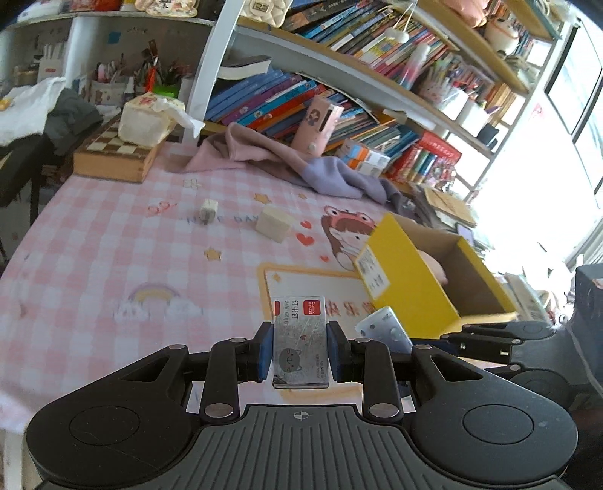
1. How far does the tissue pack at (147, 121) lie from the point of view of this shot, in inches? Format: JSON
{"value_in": 15.6}
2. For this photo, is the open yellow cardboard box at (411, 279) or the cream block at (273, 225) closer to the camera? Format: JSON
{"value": "open yellow cardboard box"}
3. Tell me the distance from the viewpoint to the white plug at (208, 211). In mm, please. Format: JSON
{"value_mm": 414}
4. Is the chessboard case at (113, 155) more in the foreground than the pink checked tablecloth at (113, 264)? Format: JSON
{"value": false}
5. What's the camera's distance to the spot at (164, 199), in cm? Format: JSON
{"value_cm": 42.5}
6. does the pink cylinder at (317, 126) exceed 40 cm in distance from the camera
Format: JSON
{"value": true}
